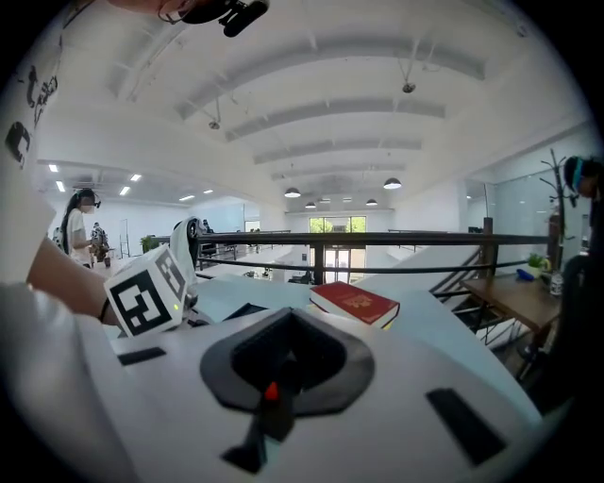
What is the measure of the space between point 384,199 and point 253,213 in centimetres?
646.3

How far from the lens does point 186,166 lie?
2.680 m

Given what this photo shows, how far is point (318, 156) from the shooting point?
462.1 centimetres

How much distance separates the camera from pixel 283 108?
2.636 meters

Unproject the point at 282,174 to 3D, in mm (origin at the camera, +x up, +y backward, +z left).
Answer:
(2850, -5785, 603)

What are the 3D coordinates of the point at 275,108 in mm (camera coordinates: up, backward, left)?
(3123, -2652, 511)

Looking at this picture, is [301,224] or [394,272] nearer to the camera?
[394,272]

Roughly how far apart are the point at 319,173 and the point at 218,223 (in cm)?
524.7

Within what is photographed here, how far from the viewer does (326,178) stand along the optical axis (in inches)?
239.10

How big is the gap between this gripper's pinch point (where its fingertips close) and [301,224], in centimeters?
751.4

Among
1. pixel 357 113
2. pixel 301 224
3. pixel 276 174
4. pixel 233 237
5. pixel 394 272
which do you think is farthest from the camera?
pixel 301 224

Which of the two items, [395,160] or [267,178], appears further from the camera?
[267,178]

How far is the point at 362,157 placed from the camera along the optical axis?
446.3 centimetres

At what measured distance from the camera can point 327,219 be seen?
23.346 feet

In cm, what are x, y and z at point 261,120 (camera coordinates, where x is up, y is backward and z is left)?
(312.5, -300.4, 90.3)

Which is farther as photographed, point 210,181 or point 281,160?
point 281,160

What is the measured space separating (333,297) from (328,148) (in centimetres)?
495.8

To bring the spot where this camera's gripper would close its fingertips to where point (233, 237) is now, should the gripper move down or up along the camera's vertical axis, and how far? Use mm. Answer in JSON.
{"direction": "up", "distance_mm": 76}

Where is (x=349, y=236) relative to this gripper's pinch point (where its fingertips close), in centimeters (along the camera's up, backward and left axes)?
(7.6, -72.3, -32.7)

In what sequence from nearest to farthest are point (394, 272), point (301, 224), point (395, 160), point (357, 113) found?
point (394, 272) < point (357, 113) < point (395, 160) < point (301, 224)

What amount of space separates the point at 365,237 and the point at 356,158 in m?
5.187

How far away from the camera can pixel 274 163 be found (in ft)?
16.864

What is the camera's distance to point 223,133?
315.9 centimetres

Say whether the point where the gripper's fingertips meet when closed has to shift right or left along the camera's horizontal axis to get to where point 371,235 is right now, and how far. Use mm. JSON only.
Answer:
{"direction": "right", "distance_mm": 453}

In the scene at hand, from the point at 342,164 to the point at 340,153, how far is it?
2.586 feet

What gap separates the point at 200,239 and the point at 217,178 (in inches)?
136.13

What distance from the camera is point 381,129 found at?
10.176 ft
